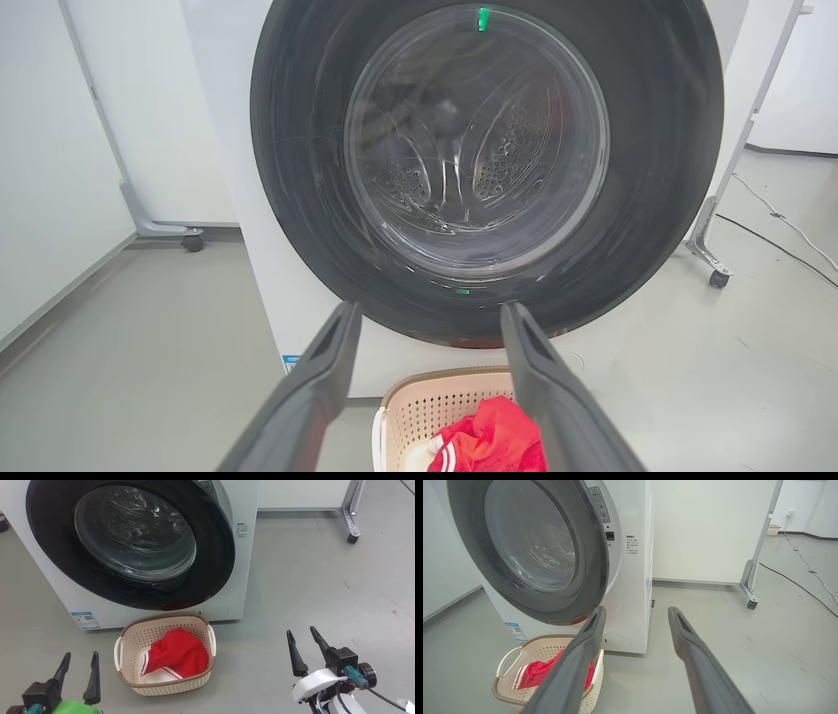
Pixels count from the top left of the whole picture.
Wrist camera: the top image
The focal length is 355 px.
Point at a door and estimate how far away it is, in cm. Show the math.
Pixel: (301, 144)
Endpoints: (259, 173), (712, 173)
Size in pixels = 712 - 259 = 453 px
Real size ~ 45.9 cm
Distance from the camera = focal length * real size / size in pixels = 355 * 45.9 / 453 = 36.0 cm
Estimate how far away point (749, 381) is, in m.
0.72
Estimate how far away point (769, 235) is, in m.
1.38
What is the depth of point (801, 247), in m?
1.29
